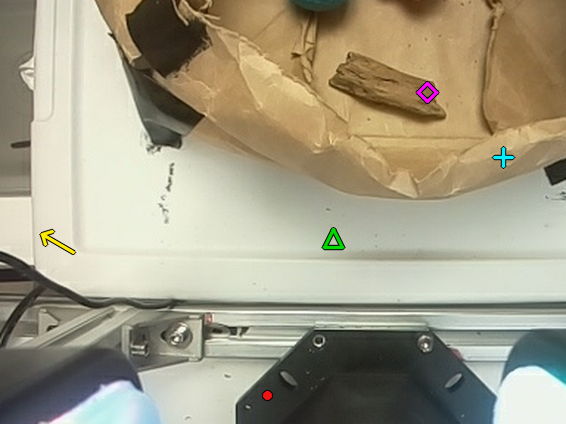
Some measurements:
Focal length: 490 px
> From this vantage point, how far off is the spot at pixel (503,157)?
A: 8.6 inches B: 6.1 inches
B
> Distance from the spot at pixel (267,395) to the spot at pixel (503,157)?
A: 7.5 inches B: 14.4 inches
A
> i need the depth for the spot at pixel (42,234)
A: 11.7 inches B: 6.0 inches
A
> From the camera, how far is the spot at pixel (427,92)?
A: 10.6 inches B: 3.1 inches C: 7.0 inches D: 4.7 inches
A
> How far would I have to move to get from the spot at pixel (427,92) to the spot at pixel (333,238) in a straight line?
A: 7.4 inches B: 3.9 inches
B
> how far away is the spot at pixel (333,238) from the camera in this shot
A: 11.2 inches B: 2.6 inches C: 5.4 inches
A
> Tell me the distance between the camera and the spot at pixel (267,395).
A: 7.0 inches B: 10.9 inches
B
